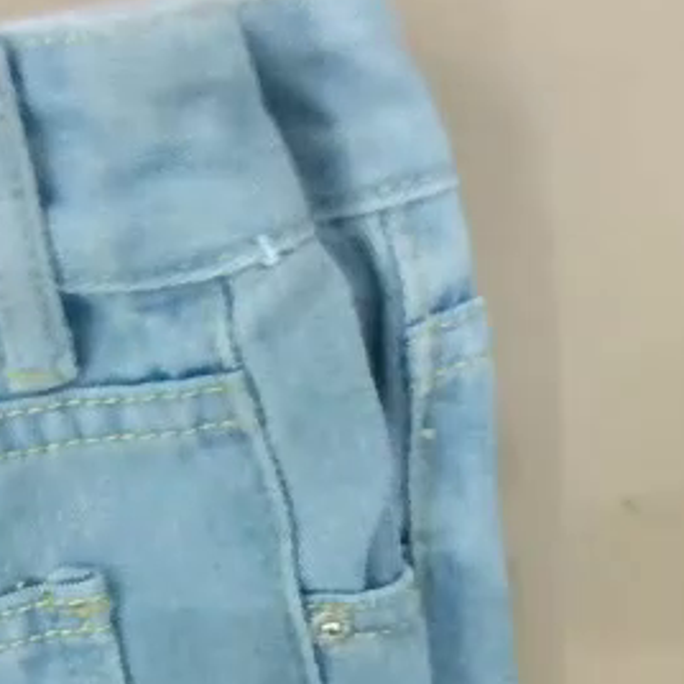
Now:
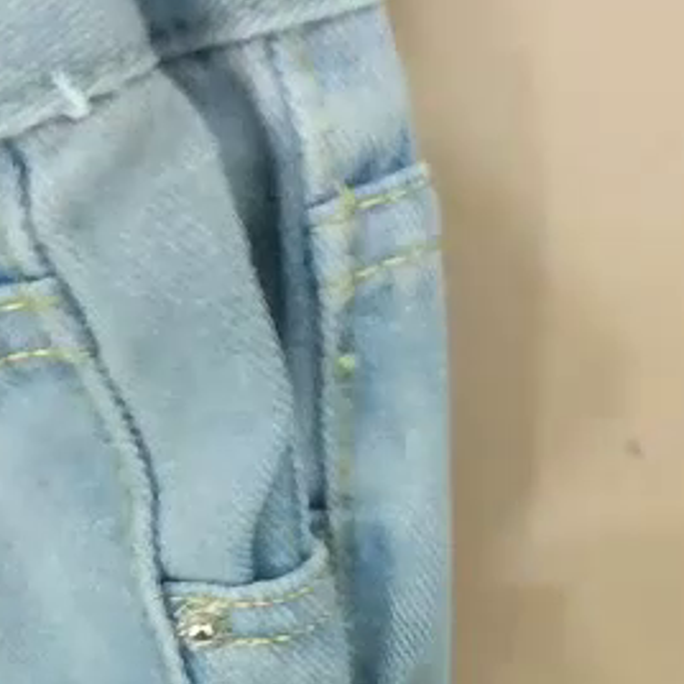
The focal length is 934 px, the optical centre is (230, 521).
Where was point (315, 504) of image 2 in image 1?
[403, 539]
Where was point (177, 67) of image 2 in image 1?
[321, 230]
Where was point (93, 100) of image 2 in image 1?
[280, 254]
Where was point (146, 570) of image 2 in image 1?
[290, 584]
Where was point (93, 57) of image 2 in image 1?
[281, 225]
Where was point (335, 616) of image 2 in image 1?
[420, 619]
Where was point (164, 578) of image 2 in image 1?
[303, 590]
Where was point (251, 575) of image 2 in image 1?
[366, 585]
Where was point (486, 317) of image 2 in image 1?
[519, 405]
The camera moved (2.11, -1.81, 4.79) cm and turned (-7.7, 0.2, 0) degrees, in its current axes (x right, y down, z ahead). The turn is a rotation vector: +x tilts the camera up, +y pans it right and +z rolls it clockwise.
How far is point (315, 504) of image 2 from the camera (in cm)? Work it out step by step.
Match in image 1: (403, 539)
Lens distortion: small
With the camera's turn undone = (403, 539) rotated by (7.7, -0.2, 0) degrees = (401, 413)
Disparity in y = 413 - 504 = -91 px
Pixels from centre = 413 - 521 = -108 px
Depth = (focal length * move down - pixels from centre * move ahead) / disparity = (934 * (-1.81) - (-108) * 4.79) / (-91) = (-1690.54 - (-517.32)) / (-91) = -1173.22 / (-91) = 12.9 cm
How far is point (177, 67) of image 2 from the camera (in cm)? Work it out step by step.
Match in image 1: (321, 230)
Lens distortion: too large to triangulate
Depth by eye: about 9.5 cm
